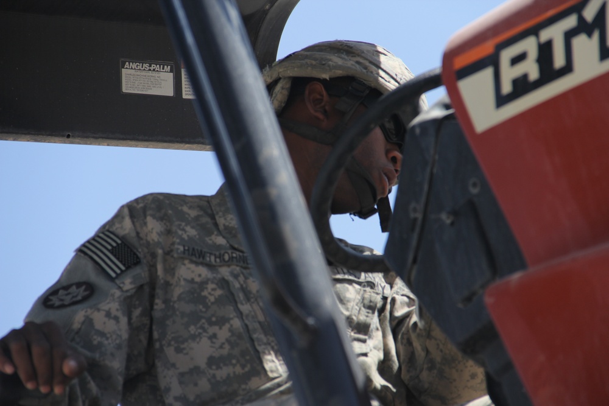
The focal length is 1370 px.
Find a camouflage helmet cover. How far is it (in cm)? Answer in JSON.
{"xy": [337, 67], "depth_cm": 241.8}
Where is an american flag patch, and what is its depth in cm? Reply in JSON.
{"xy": [109, 253], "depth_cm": 213.6}
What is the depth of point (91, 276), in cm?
210.8
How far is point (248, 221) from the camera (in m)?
1.328
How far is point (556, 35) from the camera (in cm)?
140.2
